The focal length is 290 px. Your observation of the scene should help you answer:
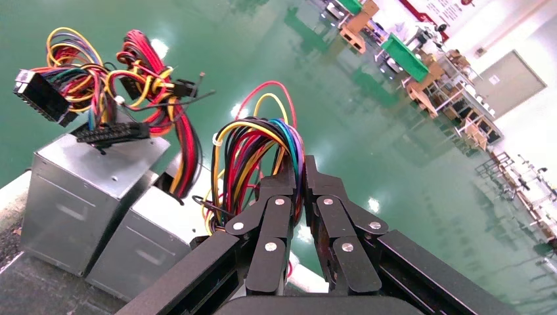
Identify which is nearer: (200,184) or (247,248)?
(247,248)

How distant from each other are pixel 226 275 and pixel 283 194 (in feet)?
0.141

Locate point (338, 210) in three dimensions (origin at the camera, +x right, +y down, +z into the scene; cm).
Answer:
(2.2, 1.9, 10.6)

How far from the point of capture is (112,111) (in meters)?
0.220

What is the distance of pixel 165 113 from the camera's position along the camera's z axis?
228 mm

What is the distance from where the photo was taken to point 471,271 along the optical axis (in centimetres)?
245.9

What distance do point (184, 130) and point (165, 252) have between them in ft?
0.332

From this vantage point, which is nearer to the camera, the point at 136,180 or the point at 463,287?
the point at 463,287

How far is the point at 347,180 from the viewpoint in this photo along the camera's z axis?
2.234m

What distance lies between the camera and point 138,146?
239 millimetres

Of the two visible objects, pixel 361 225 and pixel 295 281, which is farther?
pixel 295 281

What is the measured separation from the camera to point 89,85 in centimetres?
22.8

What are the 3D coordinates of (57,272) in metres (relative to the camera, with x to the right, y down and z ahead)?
(-0.215, 0.107, 0.273)

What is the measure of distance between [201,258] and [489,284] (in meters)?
3.218

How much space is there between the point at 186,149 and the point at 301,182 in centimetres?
13.3

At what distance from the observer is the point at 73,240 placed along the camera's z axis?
242 millimetres

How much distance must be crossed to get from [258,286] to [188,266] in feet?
0.073

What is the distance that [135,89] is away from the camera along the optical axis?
0.750 feet

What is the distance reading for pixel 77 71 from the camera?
0.729 feet

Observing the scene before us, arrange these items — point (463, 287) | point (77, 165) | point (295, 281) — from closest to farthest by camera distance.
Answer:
1. point (463, 287)
2. point (77, 165)
3. point (295, 281)

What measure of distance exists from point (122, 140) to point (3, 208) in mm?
116

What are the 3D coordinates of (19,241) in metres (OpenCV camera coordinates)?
(-0.249, 0.077, 0.271)

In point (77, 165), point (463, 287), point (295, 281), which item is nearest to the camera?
point (463, 287)
